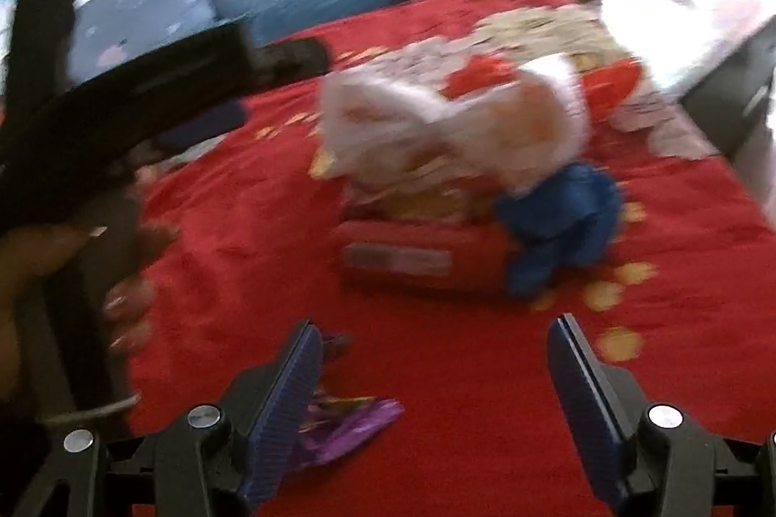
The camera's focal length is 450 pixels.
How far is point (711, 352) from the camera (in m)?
0.16
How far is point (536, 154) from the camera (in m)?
0.21
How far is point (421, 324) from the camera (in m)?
0.22
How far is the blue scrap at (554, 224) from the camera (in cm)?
22.0
